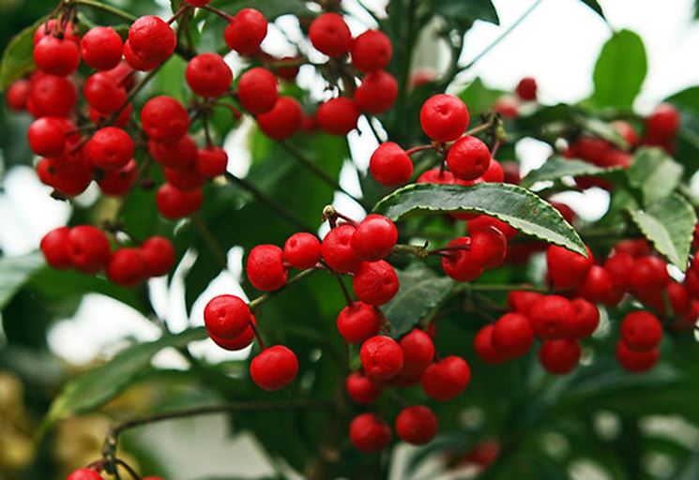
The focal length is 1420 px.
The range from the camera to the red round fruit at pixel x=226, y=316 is 24.3 centimeters.
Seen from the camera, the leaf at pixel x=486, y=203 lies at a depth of 23.5 centimeters.
